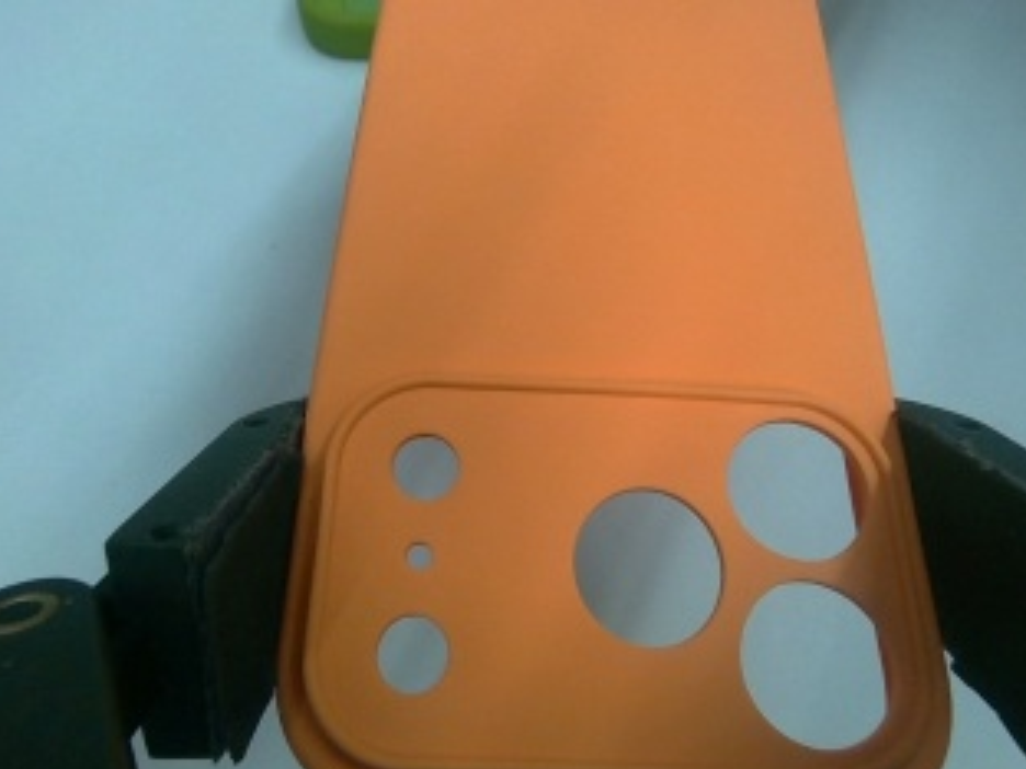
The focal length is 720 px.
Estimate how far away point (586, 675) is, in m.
0.074
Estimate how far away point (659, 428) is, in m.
0.083
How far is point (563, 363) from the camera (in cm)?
8.5
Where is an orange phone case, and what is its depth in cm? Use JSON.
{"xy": [600, 300], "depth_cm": 8.8}
